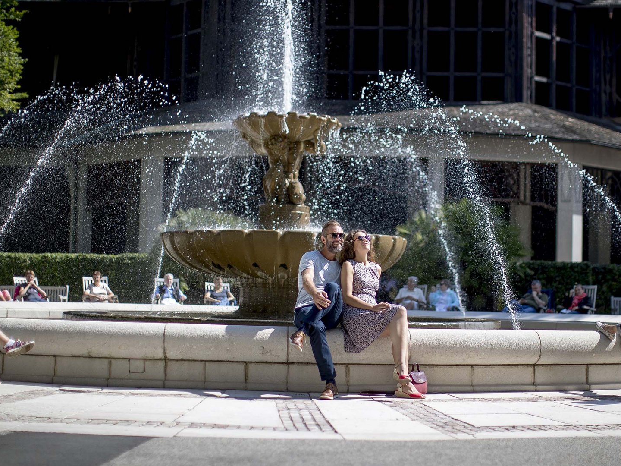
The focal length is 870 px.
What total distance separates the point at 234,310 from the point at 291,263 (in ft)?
11.5

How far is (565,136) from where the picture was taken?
2126cm

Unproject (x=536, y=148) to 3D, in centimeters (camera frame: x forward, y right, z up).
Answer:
(2216, 581, 217)

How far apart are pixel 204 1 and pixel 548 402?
67.2 feet

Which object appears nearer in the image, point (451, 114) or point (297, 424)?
point (297, 424)

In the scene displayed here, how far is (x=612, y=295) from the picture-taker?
20.1 m

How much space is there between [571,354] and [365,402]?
1868 millimetres

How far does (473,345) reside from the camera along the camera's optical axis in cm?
671

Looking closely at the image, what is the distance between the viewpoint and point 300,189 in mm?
9669

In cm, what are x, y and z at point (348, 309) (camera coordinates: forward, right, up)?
(683, 30, -60)

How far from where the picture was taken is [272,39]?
81.8ft

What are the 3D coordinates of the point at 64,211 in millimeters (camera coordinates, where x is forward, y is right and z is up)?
(28251, -7880, 699)

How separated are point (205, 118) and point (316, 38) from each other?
12.4ft

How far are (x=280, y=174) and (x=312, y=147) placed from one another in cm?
52

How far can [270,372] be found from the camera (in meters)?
6.74

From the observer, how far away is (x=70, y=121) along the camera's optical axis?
27104 mm

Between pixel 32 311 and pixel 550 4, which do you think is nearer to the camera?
pixel 32 311

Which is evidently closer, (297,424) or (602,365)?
(297,424)

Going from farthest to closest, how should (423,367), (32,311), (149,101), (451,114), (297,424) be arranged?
(149,101)
(451,114)
(32,311)
(423,367)
(297,424)

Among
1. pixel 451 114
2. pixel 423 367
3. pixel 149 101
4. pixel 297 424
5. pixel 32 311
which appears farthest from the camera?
pixel 149 101

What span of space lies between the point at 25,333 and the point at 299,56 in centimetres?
1834

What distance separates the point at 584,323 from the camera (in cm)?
1022

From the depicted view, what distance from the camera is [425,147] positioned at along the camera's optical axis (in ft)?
71.7
